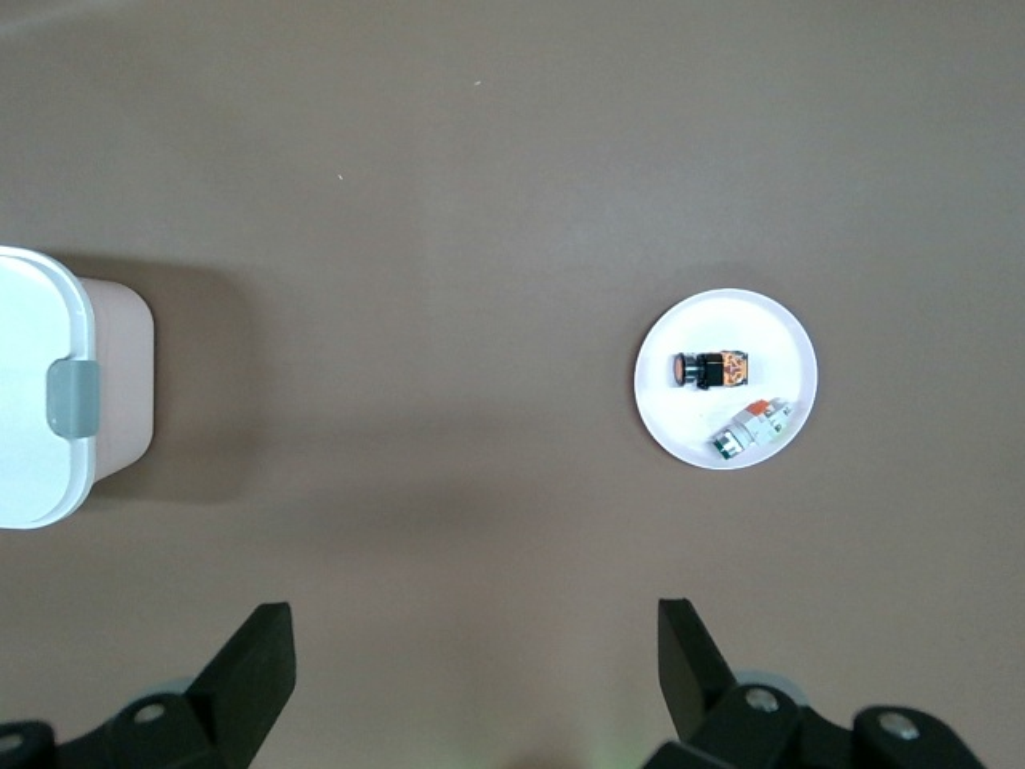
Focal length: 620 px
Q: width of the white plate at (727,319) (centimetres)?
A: 18.3
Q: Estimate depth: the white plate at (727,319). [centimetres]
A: 62.7
